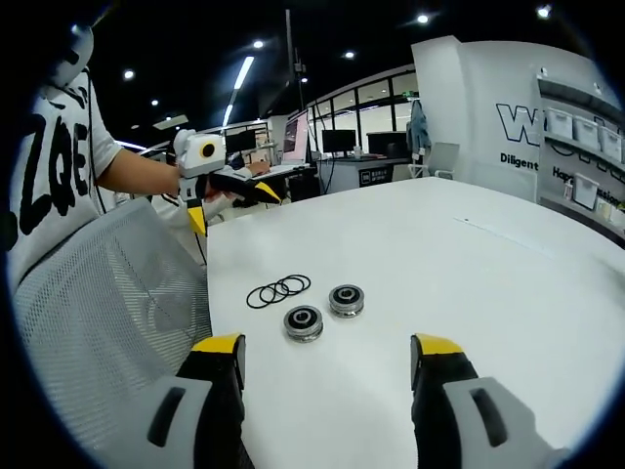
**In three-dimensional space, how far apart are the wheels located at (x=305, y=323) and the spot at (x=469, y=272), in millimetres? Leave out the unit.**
263

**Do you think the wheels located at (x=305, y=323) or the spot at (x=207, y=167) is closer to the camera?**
wheels located at (x=305, y=323)

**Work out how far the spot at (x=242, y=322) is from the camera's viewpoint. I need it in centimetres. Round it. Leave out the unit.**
23

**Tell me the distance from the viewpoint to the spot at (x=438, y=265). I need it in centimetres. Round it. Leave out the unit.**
30

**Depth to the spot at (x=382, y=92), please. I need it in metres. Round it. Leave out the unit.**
2.93

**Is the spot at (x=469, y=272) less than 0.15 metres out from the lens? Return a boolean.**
false

